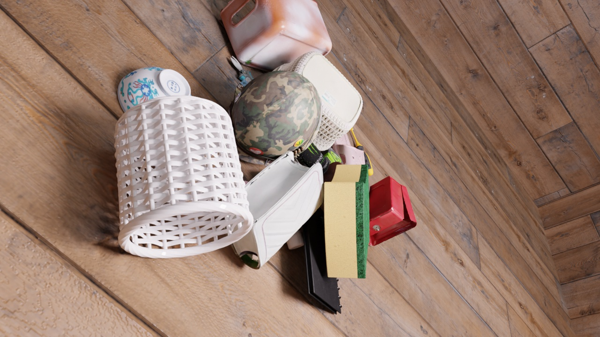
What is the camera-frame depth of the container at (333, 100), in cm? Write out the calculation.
Edges: (302, 55), (345, 134)
True span across the line of sight ≈ 23.0 cm
Apparent span = sqrt((345 - 302)^2 + (134 - 55)^2) = 90 px
Focal length ≈ 430 px
Distance = focal length * true span / apparent span = 430 * 23.0 / 90 = 109.9 cm
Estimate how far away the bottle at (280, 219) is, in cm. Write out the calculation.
Edges: (269, 171), (269, 258)
True span across the line of sight ≈ 18.9 cm
Apparent span = 258 - 171 = 87 px
Distance = focal length * true span / apparent span = 430 * 18.9 / 87 = 93.4 cm
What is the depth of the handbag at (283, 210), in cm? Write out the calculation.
Edges: (319, 163), (234, 250)
True span across the line of sight ≈ 22.9 cm
Apparent span = sqrt((319 - 234)^2 + (250 - 163)^2) = 122 px
Distance = focal length * true span / apparent span = 430 * 22.9 / 122 = 80.7 cm
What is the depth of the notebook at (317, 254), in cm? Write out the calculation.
Edges: (320, 208), (333, 313)
True span across the line of sight ≈ 22.9 cm
Apparent span = sqrt((333 - 320)^2 + (313 - 208)^2) = 106 px
Distance = focal length * true span / apparent span = 430 * 22.9 / 106 = 92.9 cm
